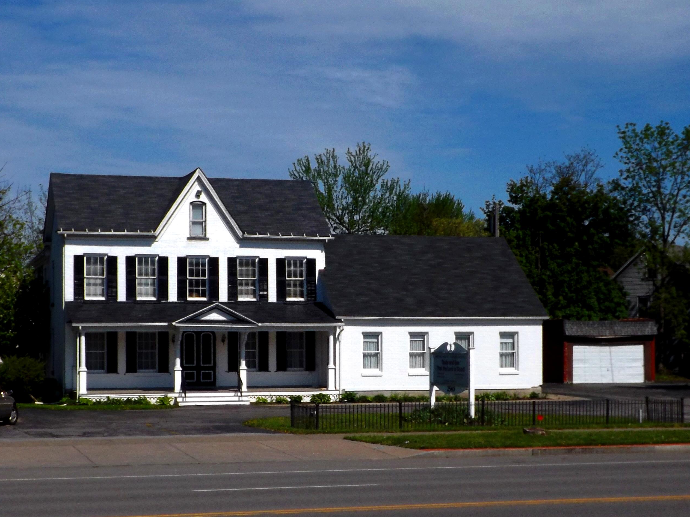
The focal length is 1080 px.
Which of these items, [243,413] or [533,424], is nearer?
[533,424]

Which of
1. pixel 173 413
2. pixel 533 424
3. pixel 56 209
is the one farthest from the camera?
pixel 56 209

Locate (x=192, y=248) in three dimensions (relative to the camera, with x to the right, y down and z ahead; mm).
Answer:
(-6621, -445, 46546)

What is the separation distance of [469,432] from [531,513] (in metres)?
13.9

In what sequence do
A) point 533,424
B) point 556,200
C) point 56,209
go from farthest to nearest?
point 556,200 > point 56,209 > point 533,424

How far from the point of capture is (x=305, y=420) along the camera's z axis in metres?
30.5

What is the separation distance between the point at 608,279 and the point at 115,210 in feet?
119

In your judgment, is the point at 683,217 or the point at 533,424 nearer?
the point at 533,424

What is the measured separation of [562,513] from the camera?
15255 mm

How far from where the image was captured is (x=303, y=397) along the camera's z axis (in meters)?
45.7

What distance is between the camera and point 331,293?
159ft

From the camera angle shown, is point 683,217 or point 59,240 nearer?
point 59,240

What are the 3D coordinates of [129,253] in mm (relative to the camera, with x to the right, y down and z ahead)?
(-9213, -220, 45545)

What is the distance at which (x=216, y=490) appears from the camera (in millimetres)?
18128

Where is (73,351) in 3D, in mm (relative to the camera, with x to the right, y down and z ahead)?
(-11304, 3849, 44115)

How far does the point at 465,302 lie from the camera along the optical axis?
4984 cm

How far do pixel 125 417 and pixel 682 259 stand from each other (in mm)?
50174

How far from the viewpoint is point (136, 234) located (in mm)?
45327

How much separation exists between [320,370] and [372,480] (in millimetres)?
28132

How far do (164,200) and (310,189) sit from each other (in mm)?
7402

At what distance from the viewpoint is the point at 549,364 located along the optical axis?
199ft

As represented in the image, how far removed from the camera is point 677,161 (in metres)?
76.0

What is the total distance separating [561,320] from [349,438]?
33692 mm
